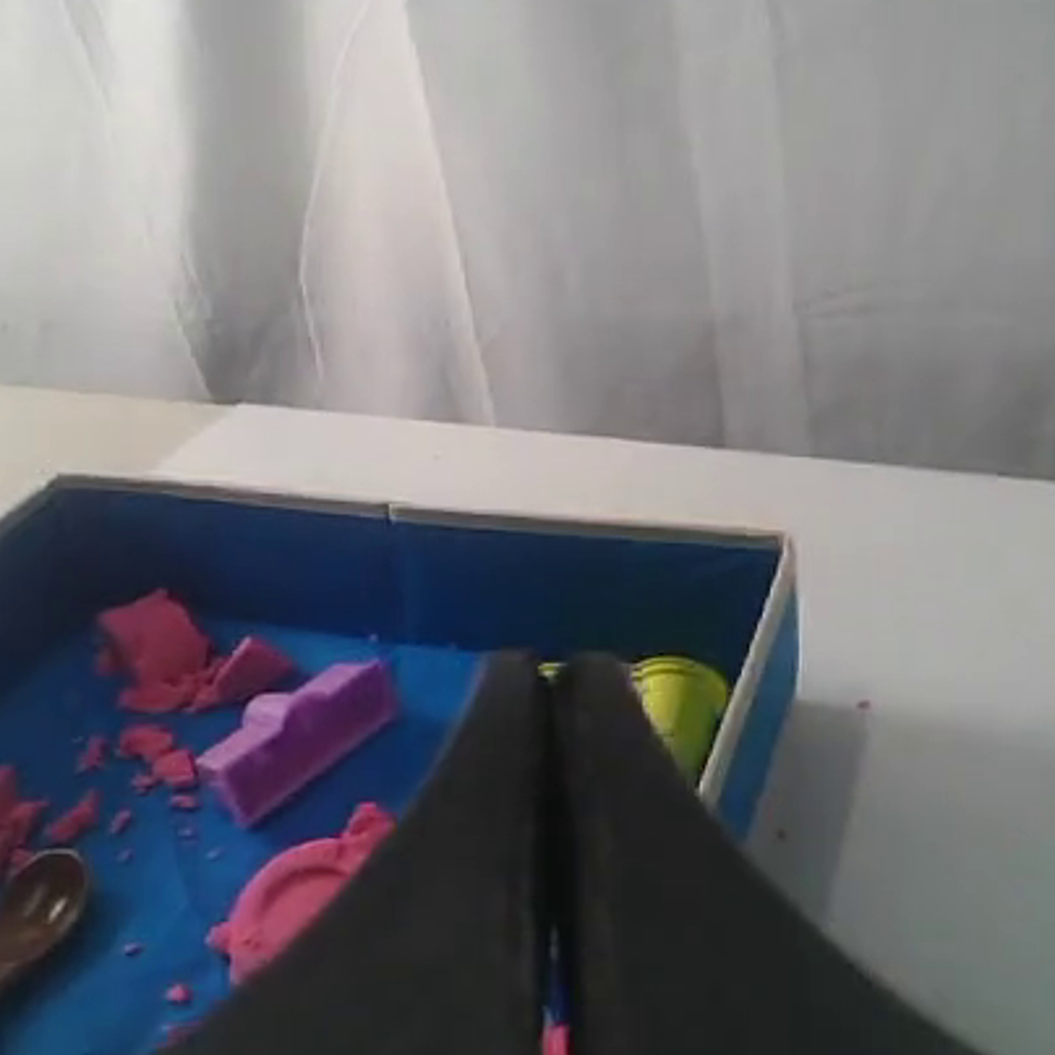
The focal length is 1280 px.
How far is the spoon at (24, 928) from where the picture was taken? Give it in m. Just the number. 0.52
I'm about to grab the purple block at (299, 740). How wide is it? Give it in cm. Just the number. 4
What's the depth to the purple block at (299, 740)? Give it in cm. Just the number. 58
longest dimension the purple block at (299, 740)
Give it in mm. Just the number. 99
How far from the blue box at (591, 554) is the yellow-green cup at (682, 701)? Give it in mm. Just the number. 90
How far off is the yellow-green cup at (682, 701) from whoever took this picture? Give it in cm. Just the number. 57
